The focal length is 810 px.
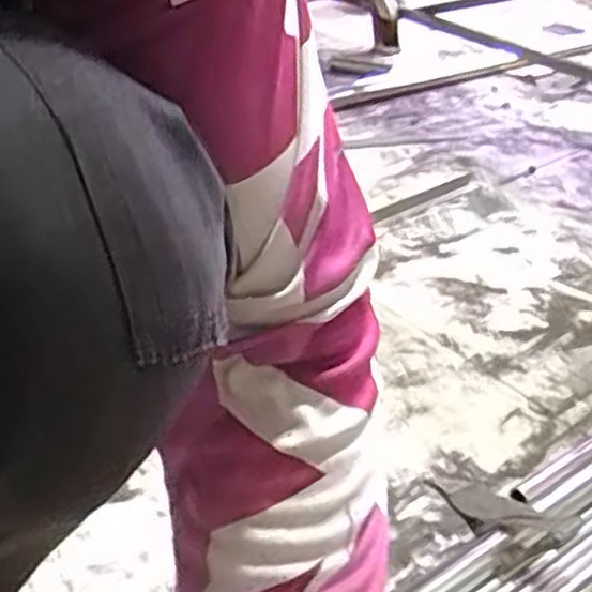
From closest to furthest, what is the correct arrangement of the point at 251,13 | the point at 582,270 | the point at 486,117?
the point at 251,13 < the point at 582,270 < the point at 486,117

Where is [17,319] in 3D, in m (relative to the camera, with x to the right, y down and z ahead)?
(-0.059, 0.005, 0.174)

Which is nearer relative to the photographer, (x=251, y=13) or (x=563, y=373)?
(x=251, y=13)

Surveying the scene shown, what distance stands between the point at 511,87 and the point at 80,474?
4.681ft

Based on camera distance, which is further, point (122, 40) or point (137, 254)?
point (122, 40)

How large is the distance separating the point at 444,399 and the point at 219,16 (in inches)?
23.34

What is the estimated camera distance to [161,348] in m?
0.20

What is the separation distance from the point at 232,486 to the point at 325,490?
0.112ft

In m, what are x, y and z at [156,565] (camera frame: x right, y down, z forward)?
(-0.101, 0.194, 0.602)

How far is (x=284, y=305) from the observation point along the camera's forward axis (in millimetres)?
274

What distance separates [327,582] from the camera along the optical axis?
0.30 metres

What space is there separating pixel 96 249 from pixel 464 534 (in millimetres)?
524

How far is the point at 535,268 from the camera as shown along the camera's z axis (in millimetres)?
990

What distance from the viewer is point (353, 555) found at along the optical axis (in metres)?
0.30

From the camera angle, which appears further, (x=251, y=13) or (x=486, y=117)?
(x=486, y=117)

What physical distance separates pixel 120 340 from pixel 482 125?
1.25 meters

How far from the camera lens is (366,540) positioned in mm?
309

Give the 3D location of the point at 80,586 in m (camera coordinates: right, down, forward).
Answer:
(-0.151, 0.203, 0.587)

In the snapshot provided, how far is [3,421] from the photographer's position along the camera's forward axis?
18.3 centimetres

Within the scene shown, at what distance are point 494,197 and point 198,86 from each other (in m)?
0.96

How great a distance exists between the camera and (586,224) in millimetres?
1067

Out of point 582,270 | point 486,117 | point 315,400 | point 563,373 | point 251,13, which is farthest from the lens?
point 486,117

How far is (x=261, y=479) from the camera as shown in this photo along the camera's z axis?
0.29 meters
